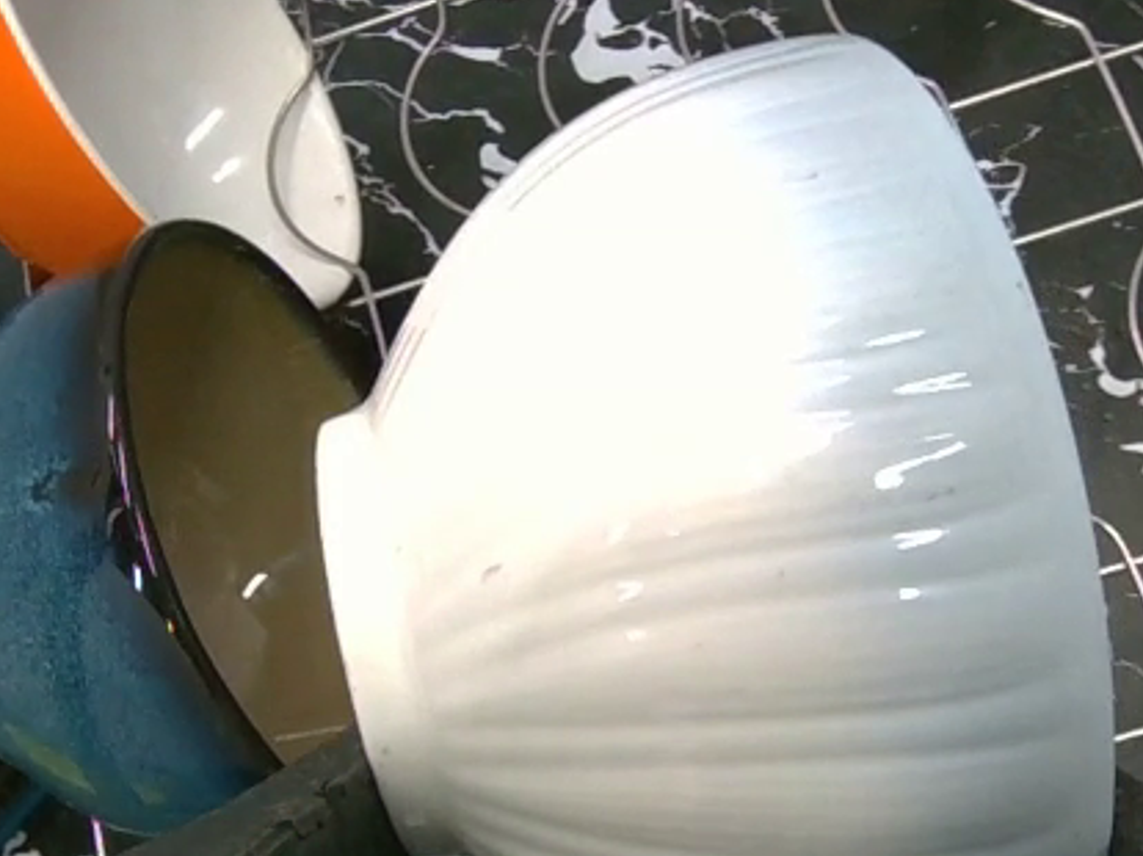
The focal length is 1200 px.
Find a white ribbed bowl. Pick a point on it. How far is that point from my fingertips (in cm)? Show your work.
Where the fingertips would meet: at (721, 742), depth ≈ 14.9 cm
White ribbed bowl: at (735, 517), depth ≈ 9.5 cm
Forward = object depth - fingertip depth = 9.5 - 14.9 = -5.4 cm
Right of the fingertips ≈ 0.2 cm
Down from the fingertips ≈ -2.4 cm
Total distance = sqrt(forward^2 + right^2 + down^2) = sqrt((-5.4)^2 + 0.2^2 + (-2.4)^2) = 5.9 cm
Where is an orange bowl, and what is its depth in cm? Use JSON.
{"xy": [6, 78], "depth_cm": 22.1}
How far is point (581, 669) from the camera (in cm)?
10.1
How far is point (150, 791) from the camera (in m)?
0.195
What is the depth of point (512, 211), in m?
0.113
